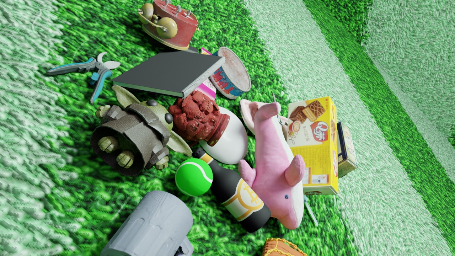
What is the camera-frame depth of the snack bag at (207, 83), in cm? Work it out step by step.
Edges: (201, 47), (214, 100)
Real span across the line of sight ≈ 13.8 cm
Apparent span = √((214 - 201)² + (100 - 47)²) = 55 px
Focal length ≈ 330 px
Depth = focal length · real span / apparent span = 330 · 13.8 / 55 = 82.8 cm
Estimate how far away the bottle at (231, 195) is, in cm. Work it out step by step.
Edges: (195, 150), (262, 226)
Real span across the line of sight ≈ 18.9 cm
Apparent span = √((262 - 195)² + (226 - 150)²) = 101 px
Depth = focal length · real span / apparent span = 330 · 18.9 / 101 = 61.8 cm
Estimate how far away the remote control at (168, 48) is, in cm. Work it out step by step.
Edges: (147, 39), (198, 53)
Real span across the line of sight ≈ 12.9 cm
Apparent span = √((198 - 147)² + (53 - 39)²) = 53 px
Depth = focal length · real span / apparent span = 330 · 12.9 / 53 = 80.3 cm
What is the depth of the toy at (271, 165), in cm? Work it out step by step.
Edges: (276, 102), (272, 217)
Real span across the line of sight ≈ 23.9 cm
Apparent span = √((276 - 272)² + (217 - 102)²) = 115 px
Depth = focal length · real span / apparent span = 330 · 23.9 / 115 = 68.6 cm
